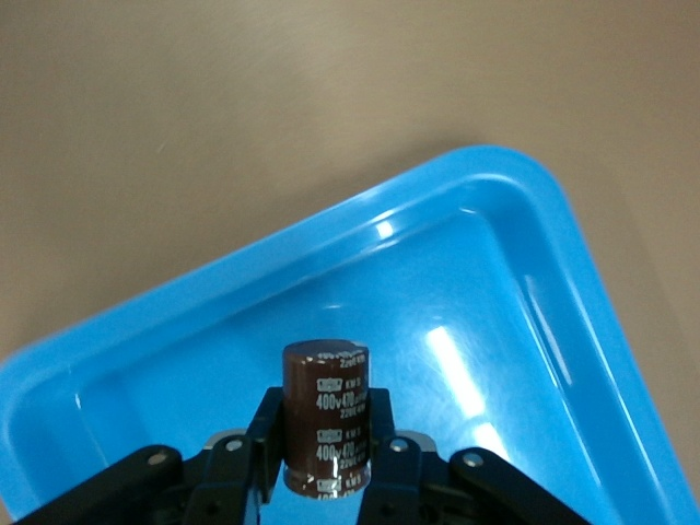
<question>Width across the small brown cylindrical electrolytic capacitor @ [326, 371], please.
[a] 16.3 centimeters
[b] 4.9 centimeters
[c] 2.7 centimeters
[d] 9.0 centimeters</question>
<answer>c</answer>
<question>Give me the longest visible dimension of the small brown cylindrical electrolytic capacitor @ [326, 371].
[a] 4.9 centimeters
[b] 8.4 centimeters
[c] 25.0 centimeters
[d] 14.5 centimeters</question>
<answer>a</answer>
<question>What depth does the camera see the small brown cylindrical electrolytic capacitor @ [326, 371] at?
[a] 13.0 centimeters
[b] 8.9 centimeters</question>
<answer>a</answer>
